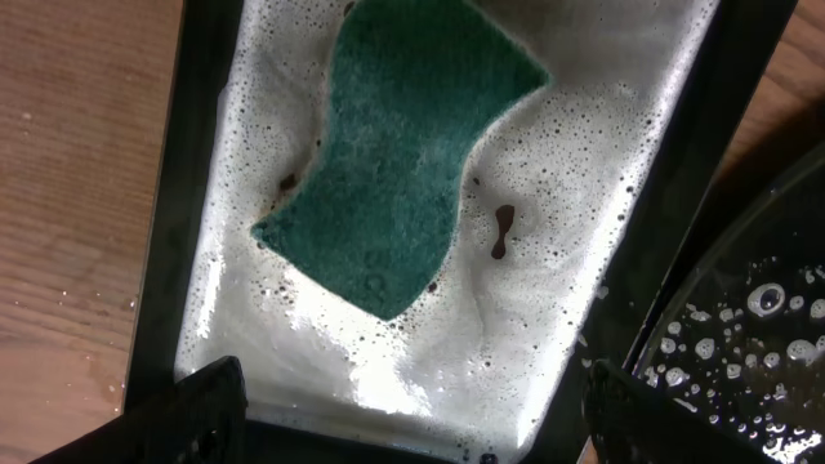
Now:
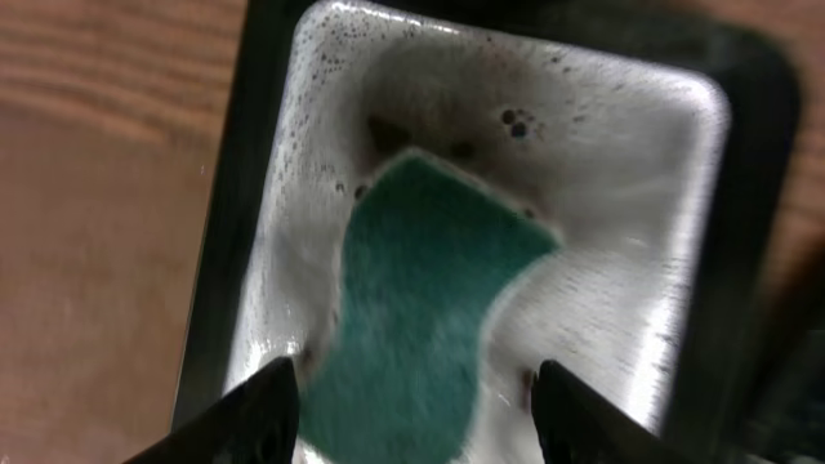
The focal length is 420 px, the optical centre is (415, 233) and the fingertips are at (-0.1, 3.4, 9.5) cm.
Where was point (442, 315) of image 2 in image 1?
[428, 139]
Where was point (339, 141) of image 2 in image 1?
out of view
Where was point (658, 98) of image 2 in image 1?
out of view
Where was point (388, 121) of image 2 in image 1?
out of view
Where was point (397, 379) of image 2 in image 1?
[378, 197]
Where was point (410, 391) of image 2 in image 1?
[389, 209]
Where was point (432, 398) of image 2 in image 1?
[410, 218]
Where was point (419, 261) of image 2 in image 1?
[409, 79]
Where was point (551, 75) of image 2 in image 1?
out of view
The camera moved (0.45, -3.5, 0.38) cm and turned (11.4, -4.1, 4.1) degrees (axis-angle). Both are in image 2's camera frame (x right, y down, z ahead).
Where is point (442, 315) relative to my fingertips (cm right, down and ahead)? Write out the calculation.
Same point in image 1: (428, 139)
Lens distortion: small
With the camera's turn undone = (428, 139) rotated by (-11.4, 4.1, -4.1) degrees = (454, 222)
Parallax in y = 222 − 315 = -93 px
Pixels from centre = 222 − 233 = -11 px
Depth = (focal length × move down − pixels from centre × move ahead) / parallax = (420 × (-3.5) − (-11) × 0.38) / (-93) = (-1470 − (-4.18)) / (-93) = -1465.82 / (-93) = 15.8 cm
Right of the camera = (x − centre x) × depth / focal length = (442 − 415) × 15.8 / 420 = 1.0 cm
Down from the camera = (y − centre y) × depth / focal length = (315 − 233) × 15.8 / 420 = 3.1 cm
From the fingertips = (right, down, depth) − fingertips = (1.0, 3.1, 15.8) − (-0.1, 3.4, 9.5) = (1.1, -0.3, 6.3) cm
Between the fingers? no
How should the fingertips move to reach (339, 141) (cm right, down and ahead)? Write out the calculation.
Same point in image 1: out of view, so can't triangulate
Estimated depth ≈ 16.9 cm
Right of the camera = (x − centre x) × depth / focal length = (339 − 415) × 16.9 / 420 = -3.1 cm
Down from the camera = (y − centre y) × depth / focal length = (141 − 233) × 16.9 / 420 = -3.7 cm
From the fingertips = (right, down, depth) − fingertips = (-3.1, -3.7, 16.9) − (-0.1, 3.4, 9.5) = (-3.0, -7.1, 7.4) cm
Between the fingers? no
